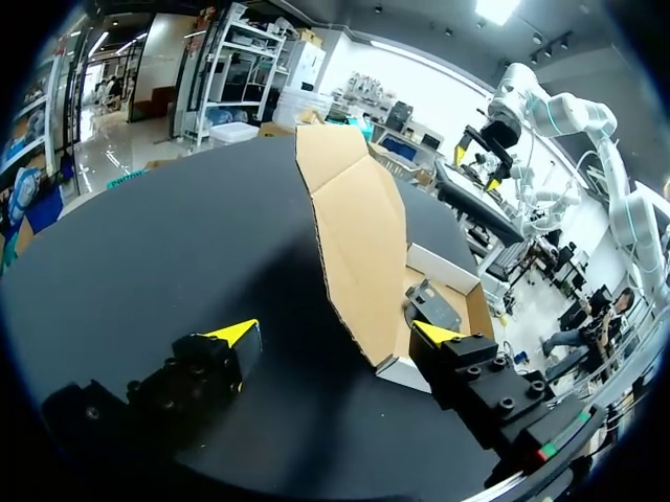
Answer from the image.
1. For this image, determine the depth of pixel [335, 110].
13.3 feet from the camera.
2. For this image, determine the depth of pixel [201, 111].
6.5 feet from the camera.
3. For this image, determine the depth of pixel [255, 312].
0.6 feet from the camera.
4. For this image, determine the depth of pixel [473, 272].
1.3 feet from the camera.
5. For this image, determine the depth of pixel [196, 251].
0.7 feet from the camera.
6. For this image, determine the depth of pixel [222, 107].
7.7 feet from the camera.
